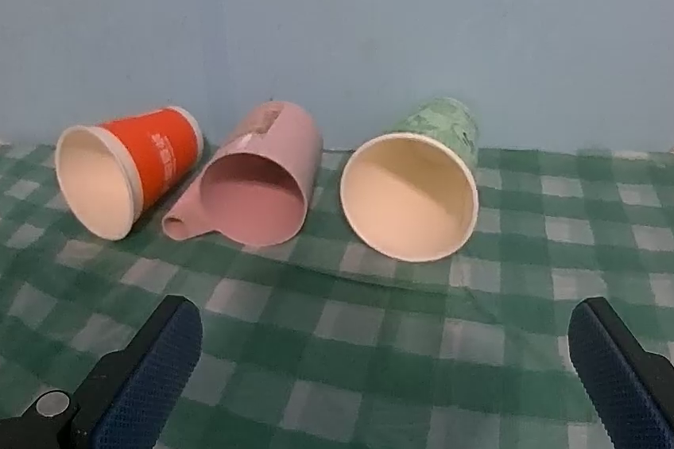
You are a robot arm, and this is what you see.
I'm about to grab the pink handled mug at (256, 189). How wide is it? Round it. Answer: 0.08m.
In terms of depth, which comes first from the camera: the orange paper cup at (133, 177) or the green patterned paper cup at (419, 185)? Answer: The orange paper cup.
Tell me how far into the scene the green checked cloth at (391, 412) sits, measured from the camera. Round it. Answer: 0.22m.
